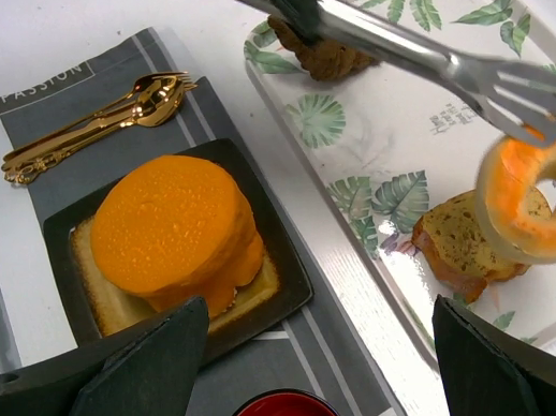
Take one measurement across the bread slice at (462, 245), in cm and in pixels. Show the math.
Real span ≈ 7.9 cm
Edge pixels: (435, 207), (489, 281)
Span in pixels = √((489 - 435)² + (281 - 207)²) = 92 px
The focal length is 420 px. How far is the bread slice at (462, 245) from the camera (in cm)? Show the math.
Distance = focal length × real span / span in pixels = 420 × 7.9 / 92 = 36.1 cm
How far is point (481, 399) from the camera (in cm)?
10.3
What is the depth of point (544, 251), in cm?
25.9
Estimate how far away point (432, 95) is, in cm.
44.4
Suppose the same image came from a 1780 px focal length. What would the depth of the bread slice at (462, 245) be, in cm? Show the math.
Distance = focal length × real span / span in pixels = 1780 × 7.9 / 92 = 152.8 cm
